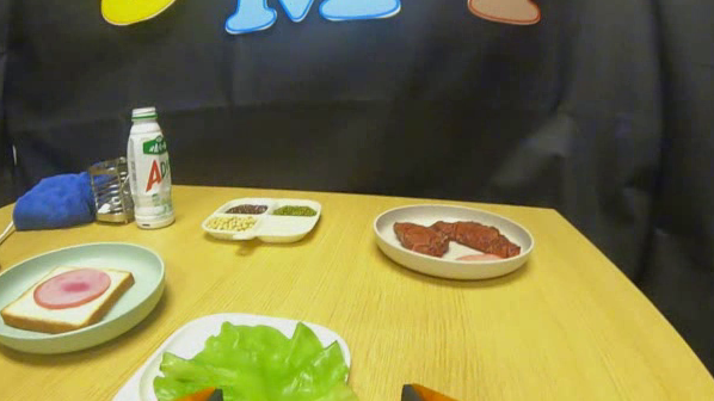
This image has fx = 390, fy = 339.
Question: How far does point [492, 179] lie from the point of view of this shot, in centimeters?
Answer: The range from the camera to point [492, 179] is 75 cm.

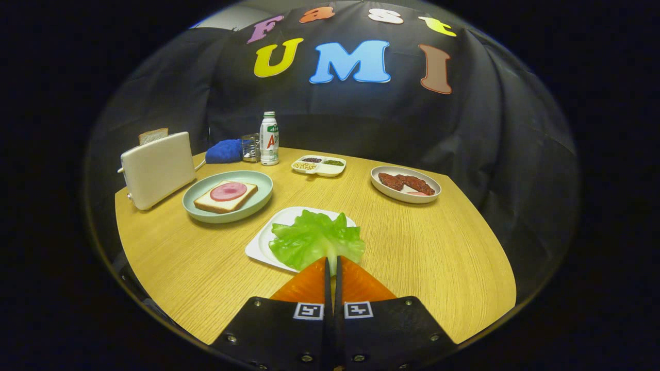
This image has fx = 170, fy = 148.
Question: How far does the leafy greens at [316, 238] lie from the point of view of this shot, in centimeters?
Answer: The range from the camera to the leafy greens at [316, 238] is 18 cm.

